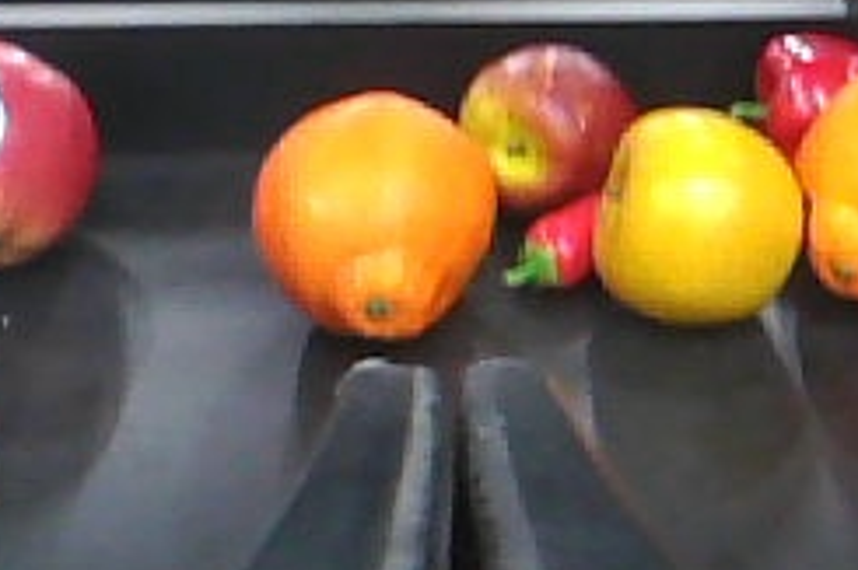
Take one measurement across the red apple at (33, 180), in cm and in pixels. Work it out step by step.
Actual span ≈ 8.4 cm
Edge pixels: (32, 56), (35, 256)
Apparent span = √((35 - 32)² + (256 - 56)²) = 200 px
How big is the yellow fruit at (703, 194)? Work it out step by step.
Actual span ≈ 8.3 cm
Edge pixels: (688, 322), (714, 110)
Apparent span = √((714 - 688)² + (322 - 110)²) = 214 px
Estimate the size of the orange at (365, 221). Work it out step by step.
Actual span ≈ 9.4 cm
Edge pixels: (305, 313), (439, 112)
Apparent span = √((439 - 305)² + (313 - 112)²) = 242 px
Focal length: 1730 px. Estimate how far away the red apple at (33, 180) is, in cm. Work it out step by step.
Distance from the camera = focal length × actual span / apparent span = 1730 × 8.4 / 200 = 72.7 cm
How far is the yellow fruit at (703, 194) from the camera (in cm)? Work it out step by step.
Distance from the camera = focal length × actual span / apparent span = 1730 × 8.3 / 214 = 67.1 cm
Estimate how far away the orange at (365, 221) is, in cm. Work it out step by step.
Distance from the camera = focal length × actual span / apparent span = 1730 × 9.4 / 242 = 67.2 cm
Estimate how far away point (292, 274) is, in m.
0.66
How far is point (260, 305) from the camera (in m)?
0.71
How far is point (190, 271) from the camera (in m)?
0.74
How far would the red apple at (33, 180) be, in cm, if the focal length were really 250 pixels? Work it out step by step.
Distance from the camera = focal length × actual span / apparent span = 250 × 8.4 / 200 = 10.5 cm
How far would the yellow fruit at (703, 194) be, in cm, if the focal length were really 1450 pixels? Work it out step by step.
Distance from the camera = focal length × actual span / apparent span = 1450 × 8.3 / 214 = 56.2 cm
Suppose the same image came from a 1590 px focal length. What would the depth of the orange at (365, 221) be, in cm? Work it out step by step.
Distance from the camera = focal length × actual span / apparent span = 1590 × 9.4 / 242 = 61.8 cm
